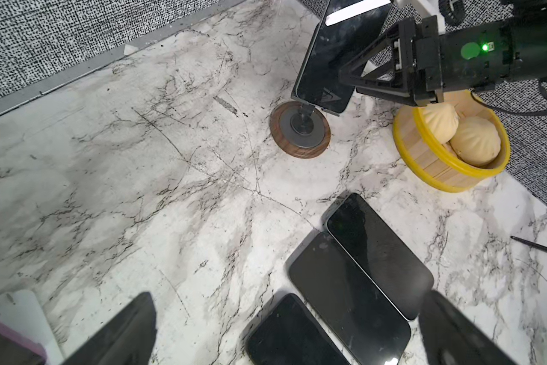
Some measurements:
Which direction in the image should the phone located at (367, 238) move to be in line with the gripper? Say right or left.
left
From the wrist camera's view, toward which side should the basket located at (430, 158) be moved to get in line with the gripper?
left
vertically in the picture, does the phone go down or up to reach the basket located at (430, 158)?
up
